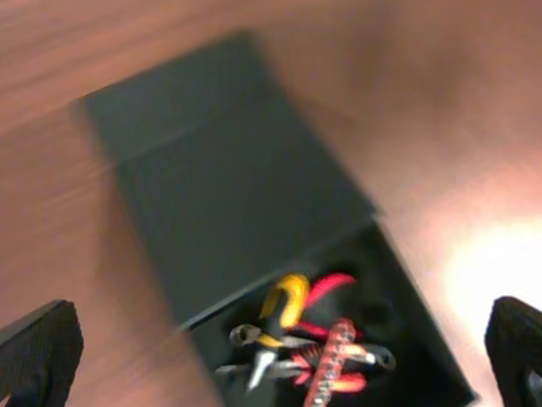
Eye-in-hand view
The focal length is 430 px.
the box located at (249, 208) lateral position vs fingertips - 34 millimeters left.
fingertip-to-yellow-and-black stubby screwdriver located at (283, 302) distance - 320 millimeters.
